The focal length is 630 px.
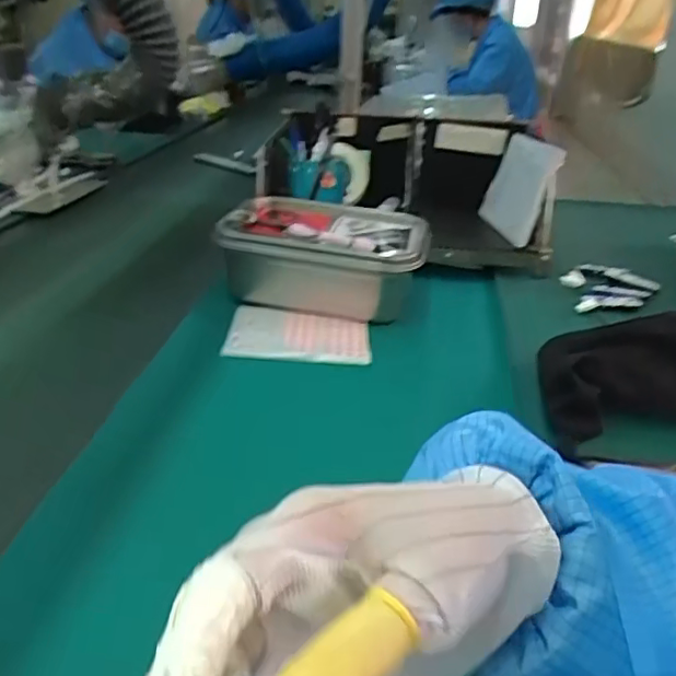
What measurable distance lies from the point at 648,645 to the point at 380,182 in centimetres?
94.8

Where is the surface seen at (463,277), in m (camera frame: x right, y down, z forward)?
(0.175, -0.085, 0.880)

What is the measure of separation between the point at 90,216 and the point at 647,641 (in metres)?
1.160

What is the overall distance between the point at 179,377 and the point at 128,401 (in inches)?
2.18

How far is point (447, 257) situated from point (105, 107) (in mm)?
685

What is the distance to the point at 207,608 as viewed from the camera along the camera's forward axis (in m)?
0.165

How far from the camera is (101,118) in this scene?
1.152 metres

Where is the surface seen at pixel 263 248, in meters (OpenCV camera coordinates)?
(-0.085, -0.101, 0.711)

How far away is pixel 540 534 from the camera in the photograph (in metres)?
0.211

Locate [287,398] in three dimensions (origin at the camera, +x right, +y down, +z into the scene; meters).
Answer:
(-0.053, 0.064, 0.662)

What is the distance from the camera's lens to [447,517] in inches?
7.81

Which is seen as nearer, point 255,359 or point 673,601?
point 673,601

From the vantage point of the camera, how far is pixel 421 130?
3.348ft

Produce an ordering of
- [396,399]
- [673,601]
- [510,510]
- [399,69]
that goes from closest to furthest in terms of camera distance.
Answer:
[510,510] < [673,601] < [396,399] < [399,69]

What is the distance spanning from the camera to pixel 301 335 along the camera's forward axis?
74.0cm

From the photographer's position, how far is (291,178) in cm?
89.8

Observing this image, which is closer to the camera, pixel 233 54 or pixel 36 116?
pixel 36 116

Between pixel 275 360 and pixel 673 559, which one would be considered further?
pixel 275 360

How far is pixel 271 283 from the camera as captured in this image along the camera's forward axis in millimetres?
746

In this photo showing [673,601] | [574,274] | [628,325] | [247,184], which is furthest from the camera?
[247,184]

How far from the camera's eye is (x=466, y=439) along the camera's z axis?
28.8cm

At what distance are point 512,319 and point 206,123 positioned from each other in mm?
1757

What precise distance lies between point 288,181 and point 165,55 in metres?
0.454
